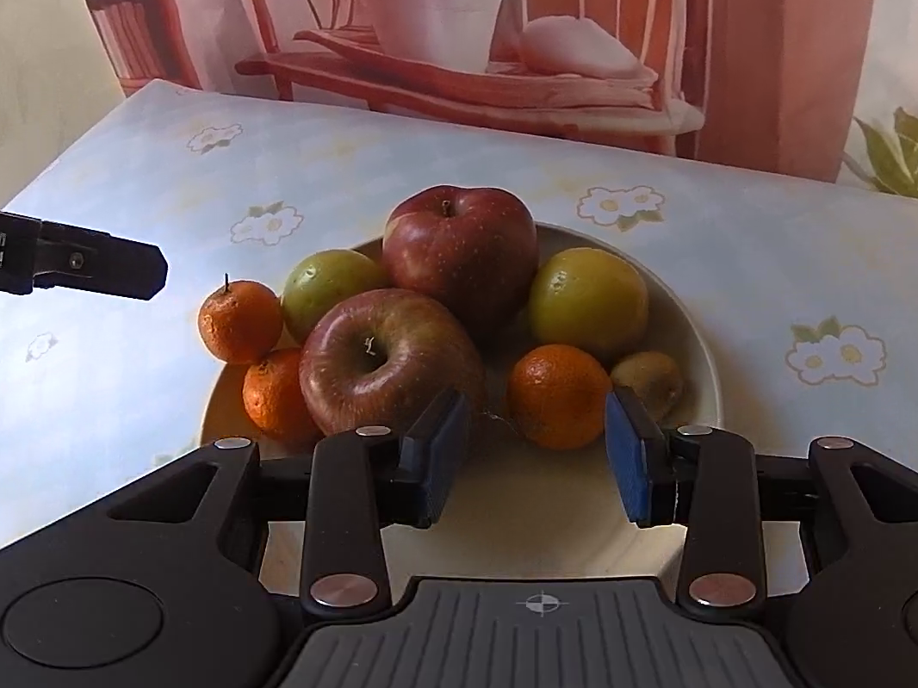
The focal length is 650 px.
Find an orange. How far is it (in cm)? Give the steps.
Location: (556, 386)
Edge pixels: (547, 448), (566, 345)
Span in pixels = sqrt((566 - 547)^2 + (448 - 345)^2) = 105 px
Real span ≈ 3.7 cm
Depth = focal length * real span / span in pixels = 650 * 3.7 / 105 = 22.9 cm
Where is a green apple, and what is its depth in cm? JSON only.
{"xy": [331, 276], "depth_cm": 24.8}
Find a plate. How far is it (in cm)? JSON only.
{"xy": [528, 510], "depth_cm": 21.5}
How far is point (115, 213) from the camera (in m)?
0.385
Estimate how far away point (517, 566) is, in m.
0.199
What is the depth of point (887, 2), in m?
0.353
